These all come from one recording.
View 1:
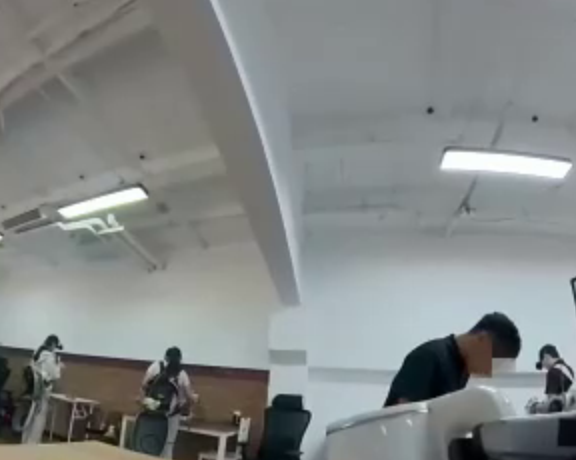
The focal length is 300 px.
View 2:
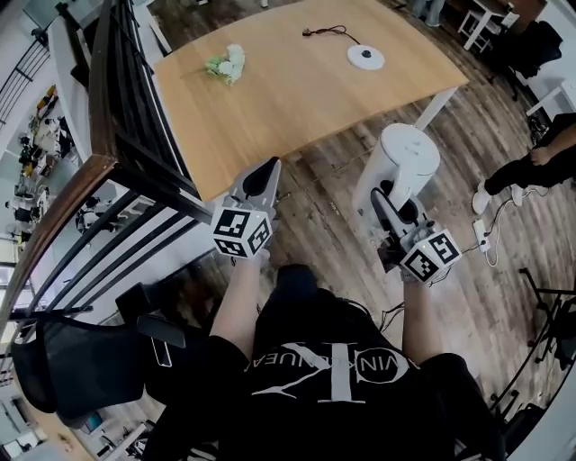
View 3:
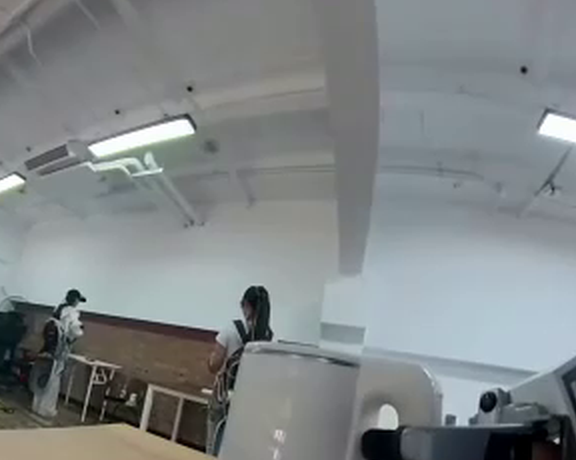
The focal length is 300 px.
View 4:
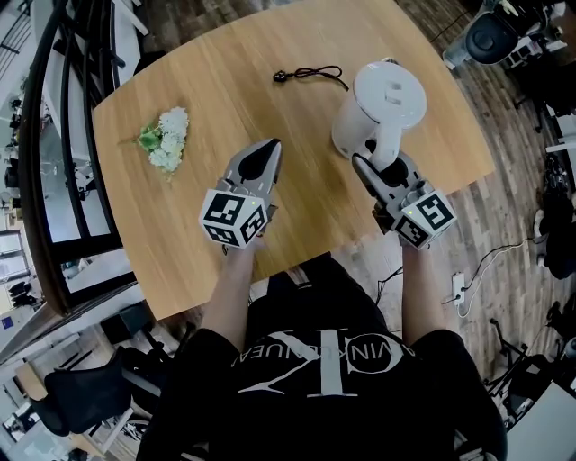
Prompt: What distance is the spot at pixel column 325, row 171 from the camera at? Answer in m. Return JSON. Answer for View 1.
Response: {"result_m": 3.56}

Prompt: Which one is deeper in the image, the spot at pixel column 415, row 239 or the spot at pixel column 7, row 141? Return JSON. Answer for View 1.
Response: {"result": "spot at pixel column 415, row 239"}

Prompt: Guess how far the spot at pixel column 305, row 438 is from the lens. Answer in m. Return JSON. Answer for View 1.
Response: {"result_m": 2.96}

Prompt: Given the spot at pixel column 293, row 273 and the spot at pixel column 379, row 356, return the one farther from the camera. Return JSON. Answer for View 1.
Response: {"result": "spot at pixel column 379, row 356"}

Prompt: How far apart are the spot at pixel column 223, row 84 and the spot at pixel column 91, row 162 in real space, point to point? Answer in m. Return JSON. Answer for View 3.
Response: {"result_m": 1.59}

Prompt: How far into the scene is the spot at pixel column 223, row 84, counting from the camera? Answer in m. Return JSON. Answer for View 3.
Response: {"result_m": 2.91}

